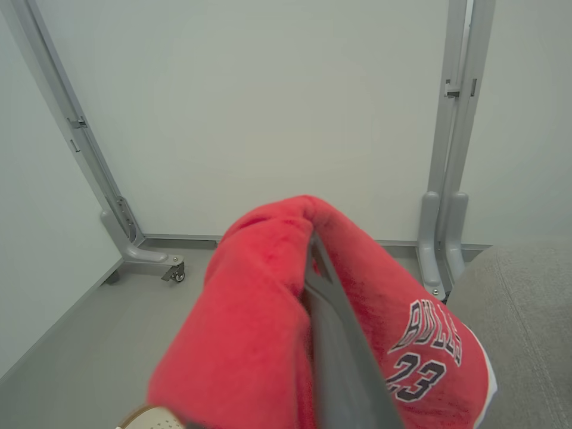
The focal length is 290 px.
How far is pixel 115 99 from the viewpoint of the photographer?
789 mm

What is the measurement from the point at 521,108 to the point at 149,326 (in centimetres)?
103.1

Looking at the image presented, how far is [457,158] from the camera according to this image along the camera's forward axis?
678 millimetres

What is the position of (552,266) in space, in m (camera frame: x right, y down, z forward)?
(0.320, 0.063, 0.345)

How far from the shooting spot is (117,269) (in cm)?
100.1

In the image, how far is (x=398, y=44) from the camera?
1.930 feet

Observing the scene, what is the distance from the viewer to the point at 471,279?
42.3 centimetres

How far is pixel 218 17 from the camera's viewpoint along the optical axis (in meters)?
0.629

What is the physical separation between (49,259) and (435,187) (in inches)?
38.79

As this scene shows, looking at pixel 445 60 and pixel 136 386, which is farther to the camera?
pixel 136 386

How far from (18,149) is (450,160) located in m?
1.000

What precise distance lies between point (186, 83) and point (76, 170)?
1.272 feet

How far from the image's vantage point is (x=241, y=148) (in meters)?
0.789

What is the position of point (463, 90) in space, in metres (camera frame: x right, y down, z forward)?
(0.372, -0.260, 0.606)

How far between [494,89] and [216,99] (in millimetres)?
617

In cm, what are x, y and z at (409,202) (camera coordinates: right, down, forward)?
(32.2, -3.0, 76.8)

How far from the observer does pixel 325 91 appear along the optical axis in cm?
66.7

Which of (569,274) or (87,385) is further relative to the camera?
(87,385)

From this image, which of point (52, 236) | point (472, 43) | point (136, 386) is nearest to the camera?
point (472, 43)

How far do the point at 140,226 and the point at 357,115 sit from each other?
822mm

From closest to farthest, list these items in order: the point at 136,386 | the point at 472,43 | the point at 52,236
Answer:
the point at 472,43 < the point at 136,386 < the point at 52,236

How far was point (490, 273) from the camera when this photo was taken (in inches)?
15.46
